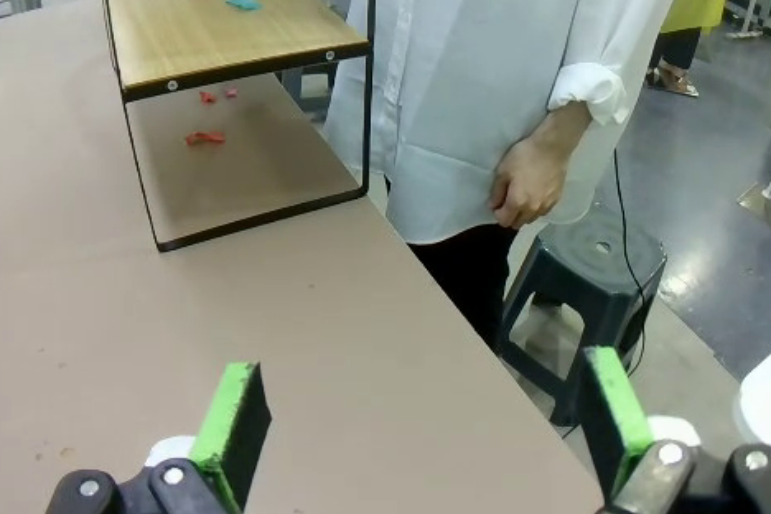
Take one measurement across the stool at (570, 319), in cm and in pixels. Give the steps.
True size: about 44.4 cm
Edge pixels: (538, 385), (620, 220)
Apparent size = sqrt((620 - 538)^2 + (385 - 220)^2) = 184 px
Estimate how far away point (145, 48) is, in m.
0.46
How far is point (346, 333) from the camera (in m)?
0.45
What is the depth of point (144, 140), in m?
0.64
